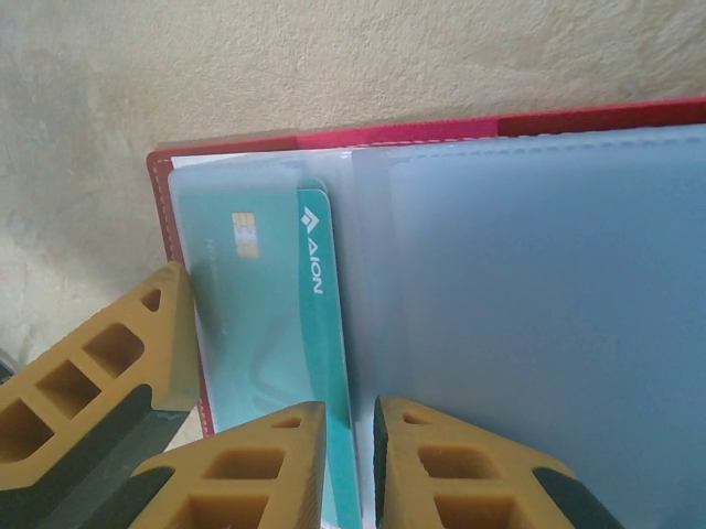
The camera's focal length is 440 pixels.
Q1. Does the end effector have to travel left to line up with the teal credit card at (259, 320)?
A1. yes

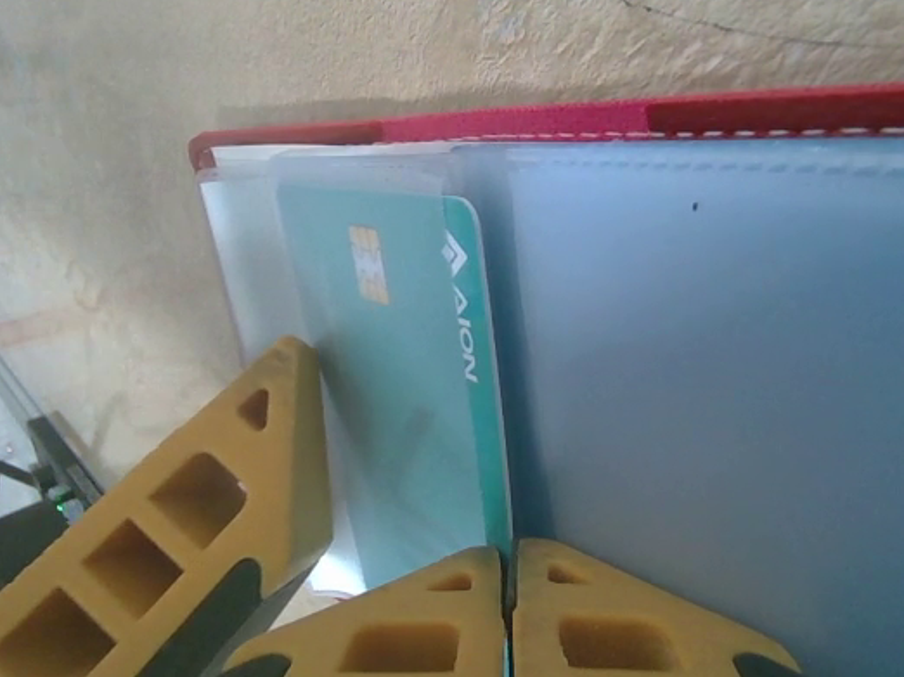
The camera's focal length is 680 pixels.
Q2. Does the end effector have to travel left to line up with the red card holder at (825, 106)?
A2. no

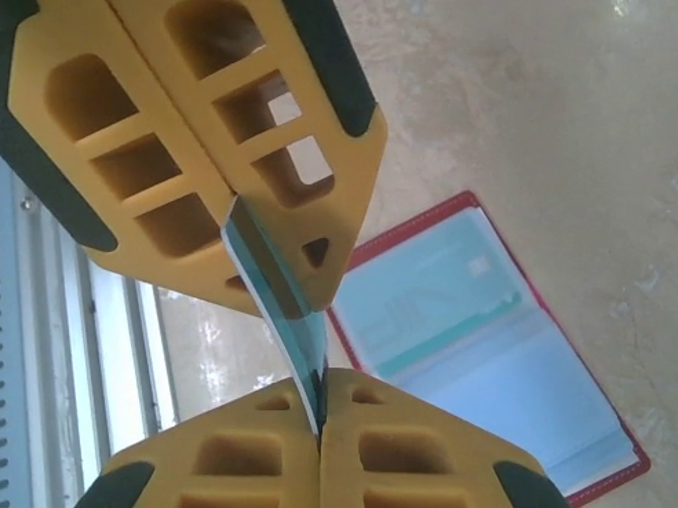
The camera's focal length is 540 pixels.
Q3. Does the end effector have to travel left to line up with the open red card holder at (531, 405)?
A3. no

